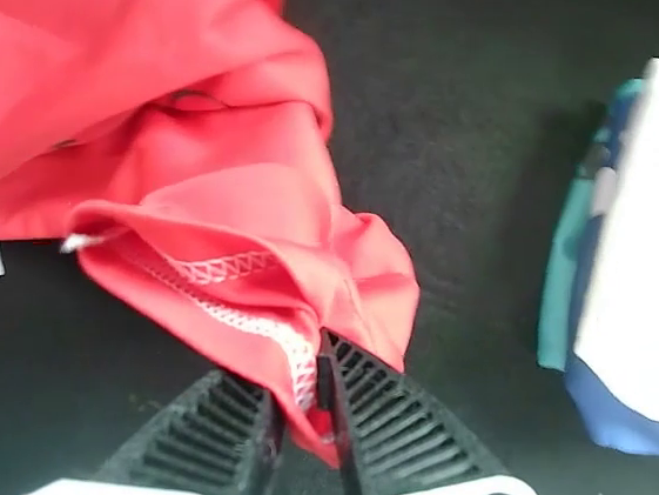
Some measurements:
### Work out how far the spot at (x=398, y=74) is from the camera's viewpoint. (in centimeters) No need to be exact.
Depth: 26 centimeters.

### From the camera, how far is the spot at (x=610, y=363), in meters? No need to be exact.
I'd estimate 0.20 meters.

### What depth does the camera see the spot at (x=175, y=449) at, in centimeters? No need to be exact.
The depth is 9 centimeters.

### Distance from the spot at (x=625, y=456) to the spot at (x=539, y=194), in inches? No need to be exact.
Straight line: 6 inches.

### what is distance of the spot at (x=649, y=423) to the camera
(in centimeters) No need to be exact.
The camera is 20 centimeters from the spot at (x=649, y=423).

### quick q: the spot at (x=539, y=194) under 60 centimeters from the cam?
yes

